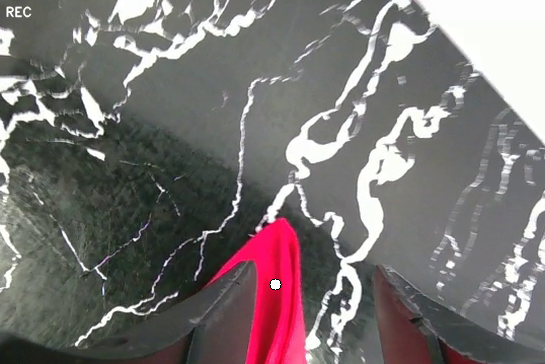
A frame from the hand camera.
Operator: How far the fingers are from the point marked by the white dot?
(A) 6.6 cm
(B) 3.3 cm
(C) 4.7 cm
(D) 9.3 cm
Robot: B
